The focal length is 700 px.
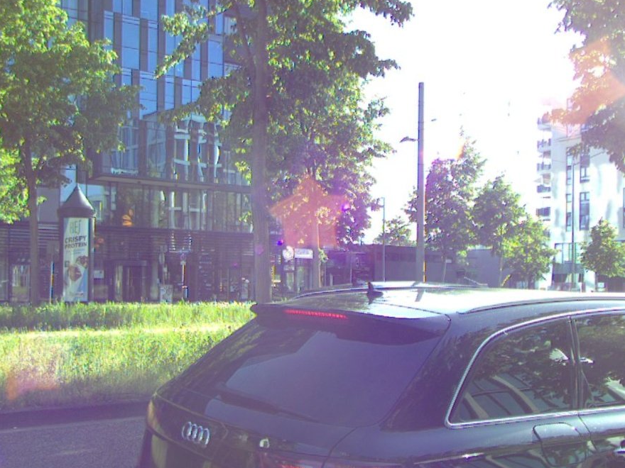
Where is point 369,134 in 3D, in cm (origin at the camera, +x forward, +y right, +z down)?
(2423, 182, -320)

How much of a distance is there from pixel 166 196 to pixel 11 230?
50.2 feet

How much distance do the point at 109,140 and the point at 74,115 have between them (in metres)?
2.28

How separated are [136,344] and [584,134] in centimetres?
1162

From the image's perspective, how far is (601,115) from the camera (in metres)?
15.6

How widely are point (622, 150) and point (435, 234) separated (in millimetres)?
30999

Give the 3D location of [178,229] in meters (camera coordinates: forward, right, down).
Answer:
(49.22, -9.59, -0.32)

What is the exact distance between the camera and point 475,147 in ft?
154

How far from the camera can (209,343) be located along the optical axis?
2.90 metres

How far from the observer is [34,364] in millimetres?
7542

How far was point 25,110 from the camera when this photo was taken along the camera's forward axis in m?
17.9

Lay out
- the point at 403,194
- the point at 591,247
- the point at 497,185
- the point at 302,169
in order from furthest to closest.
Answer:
the point at 591,247, the point at 403,194, the point at 497,185, the point at 302,169

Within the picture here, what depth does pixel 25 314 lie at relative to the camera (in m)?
16.6

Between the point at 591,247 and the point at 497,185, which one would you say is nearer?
the point at 497,185

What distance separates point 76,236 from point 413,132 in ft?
46.9

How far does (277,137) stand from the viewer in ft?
74.5

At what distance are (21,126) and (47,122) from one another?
67.6 inches

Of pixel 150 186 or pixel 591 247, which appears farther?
pixel 591 247

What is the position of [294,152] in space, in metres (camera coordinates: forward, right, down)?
(22.19, -0.63, -2.43)

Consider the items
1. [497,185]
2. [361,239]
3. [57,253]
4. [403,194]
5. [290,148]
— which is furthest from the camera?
[403,194]

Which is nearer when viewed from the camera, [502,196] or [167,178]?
[502,196]

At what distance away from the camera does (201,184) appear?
5055 cm

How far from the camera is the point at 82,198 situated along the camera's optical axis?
28.9 metres
